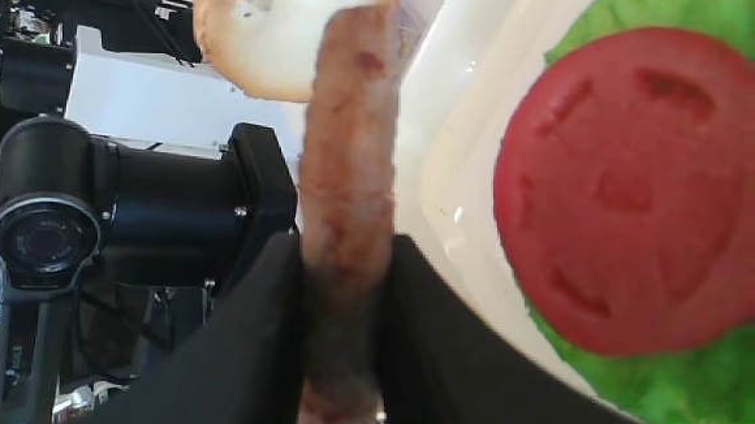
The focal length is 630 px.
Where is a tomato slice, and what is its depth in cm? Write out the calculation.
Position in the image: (626, 171)
Endpoints: (624, 33), (624, 354)
Size in the image = 354 − 33 = 321 px
Physical size ≈ 8.0 cm
Depth = focal length × physical size ÷ size in the image = 630 × 8.0 ÷ 321 = 15.7 cm
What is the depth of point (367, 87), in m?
0.106
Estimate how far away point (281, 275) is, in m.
0.099
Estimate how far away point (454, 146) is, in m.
0.273
